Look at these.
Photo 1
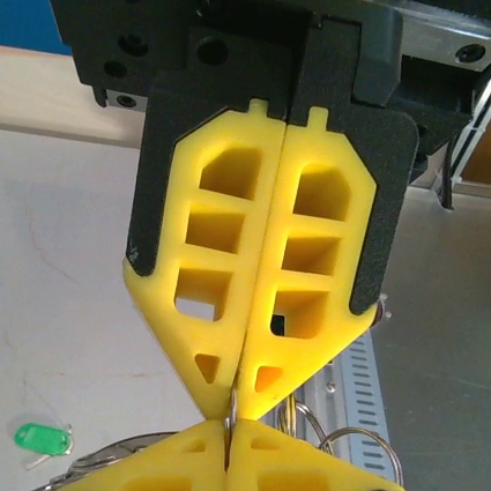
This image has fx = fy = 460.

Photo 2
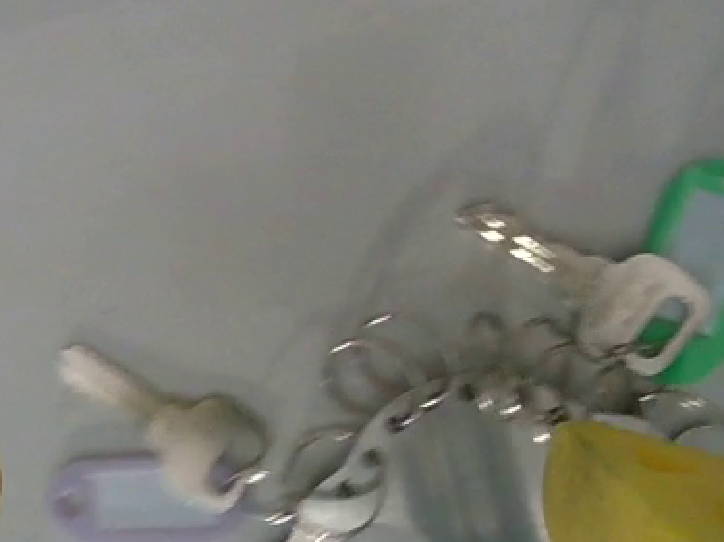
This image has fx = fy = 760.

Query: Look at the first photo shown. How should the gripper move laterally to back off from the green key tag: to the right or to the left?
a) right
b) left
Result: a) right
